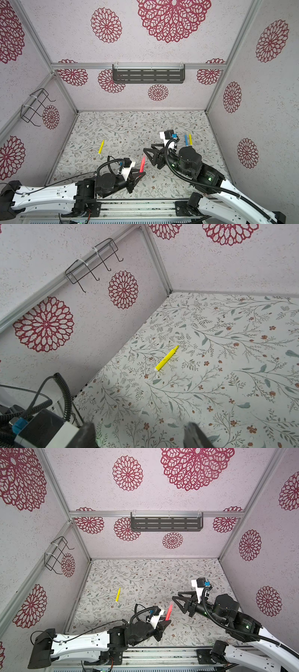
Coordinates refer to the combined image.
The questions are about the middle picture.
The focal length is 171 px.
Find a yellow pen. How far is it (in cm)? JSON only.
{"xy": [167, 358], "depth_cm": 60.7}
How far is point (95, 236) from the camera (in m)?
0.707
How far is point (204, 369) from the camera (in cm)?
51.8
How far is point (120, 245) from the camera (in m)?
0.777
